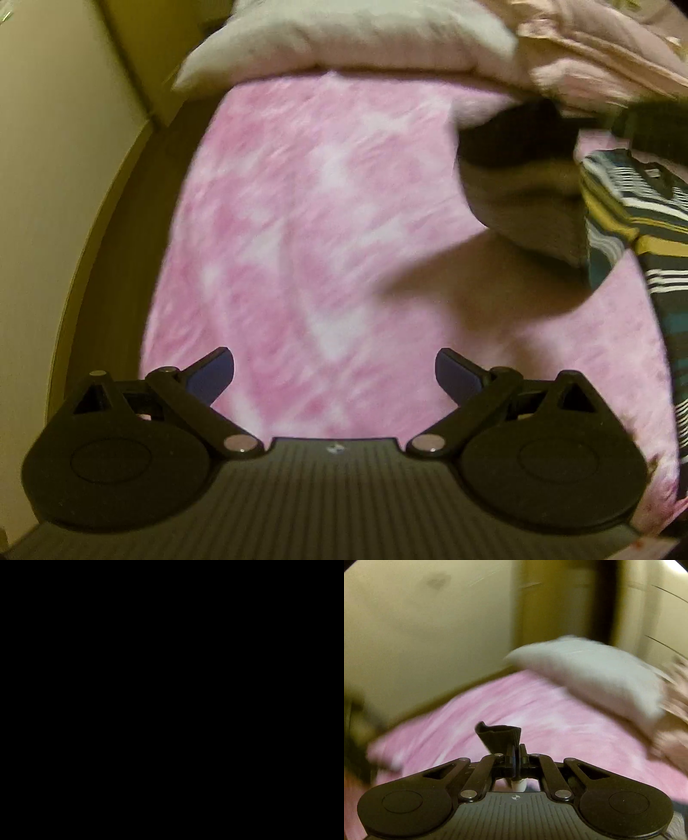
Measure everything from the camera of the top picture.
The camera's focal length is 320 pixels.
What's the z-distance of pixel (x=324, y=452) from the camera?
Around 60 mm.
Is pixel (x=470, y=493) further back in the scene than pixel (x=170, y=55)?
No.
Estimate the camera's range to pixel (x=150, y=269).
Around 986 mm.
